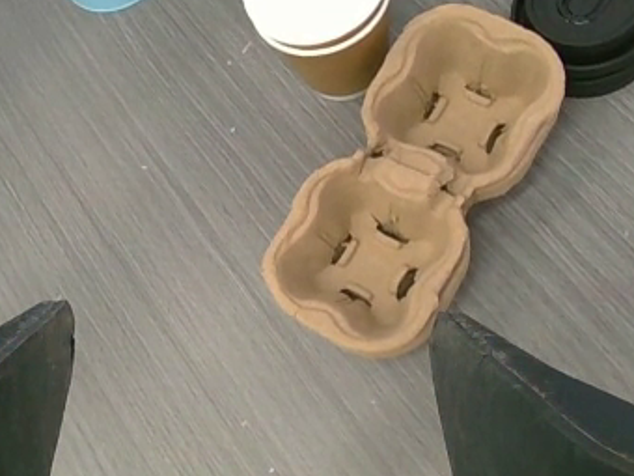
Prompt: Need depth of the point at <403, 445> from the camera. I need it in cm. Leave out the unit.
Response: 45.1

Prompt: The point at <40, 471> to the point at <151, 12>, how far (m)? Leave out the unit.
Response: 0.514

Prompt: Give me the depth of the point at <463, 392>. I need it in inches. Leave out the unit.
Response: 5.1

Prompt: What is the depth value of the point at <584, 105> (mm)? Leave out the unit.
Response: 484

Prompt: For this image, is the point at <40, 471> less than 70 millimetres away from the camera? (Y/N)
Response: N.

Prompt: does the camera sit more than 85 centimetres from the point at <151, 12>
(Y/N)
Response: N.

